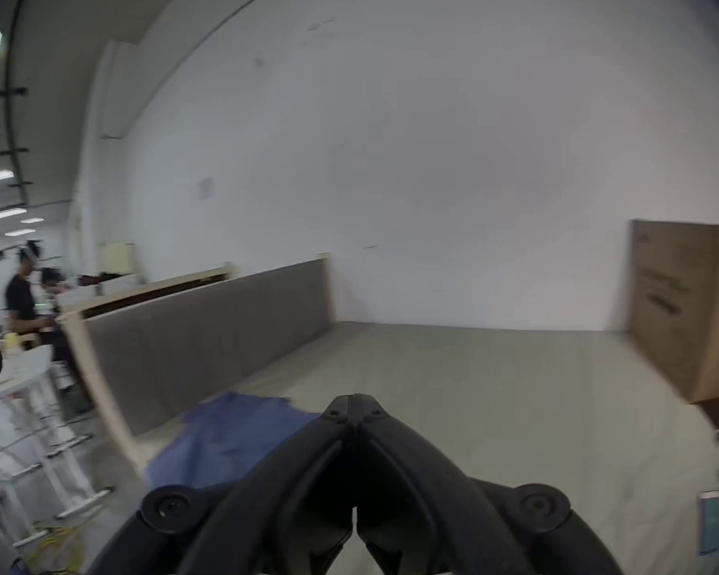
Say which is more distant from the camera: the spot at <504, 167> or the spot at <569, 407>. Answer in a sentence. The more distant is the spot at <504, 167>.
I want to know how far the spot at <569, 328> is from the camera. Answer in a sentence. It's about 0.928m away.
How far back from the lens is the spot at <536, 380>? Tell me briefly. Estimated at 0.644m.
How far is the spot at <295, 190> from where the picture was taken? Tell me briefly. Estimated at 1.423m.
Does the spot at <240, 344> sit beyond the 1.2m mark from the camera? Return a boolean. False
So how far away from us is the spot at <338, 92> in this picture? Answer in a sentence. I'd estimate 1.165m.
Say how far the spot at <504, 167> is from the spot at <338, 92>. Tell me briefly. Straight line: 0.925m.
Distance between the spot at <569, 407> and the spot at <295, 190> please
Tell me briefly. About 1.555m apart.
